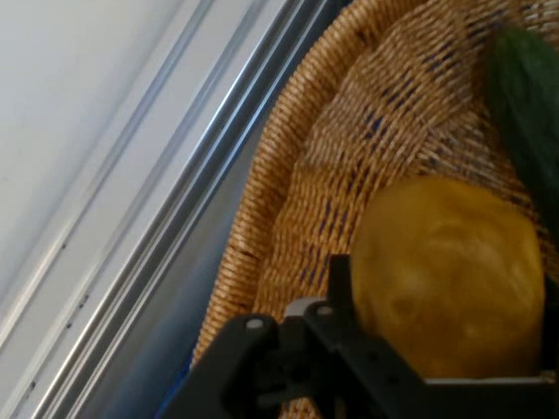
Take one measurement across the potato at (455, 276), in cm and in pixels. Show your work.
Real size: about 4.6 cm
Endpoints: (350, 275), (544, 278)
Size in pixels = sqrt((544 - 350)^2 + (278 - 275)^2) = 194 px
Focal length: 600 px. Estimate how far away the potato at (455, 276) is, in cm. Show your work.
Depth = focal length * real size / size in pixels = 600 * 4.6 / 194 = 14.2 cm
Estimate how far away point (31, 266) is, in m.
0.404
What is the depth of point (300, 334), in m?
0.137
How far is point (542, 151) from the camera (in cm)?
24.7
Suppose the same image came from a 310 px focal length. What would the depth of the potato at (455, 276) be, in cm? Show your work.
Depth = focal length * real size / size in pixels = 310 * 4.6 / 194 = 7.4 cm
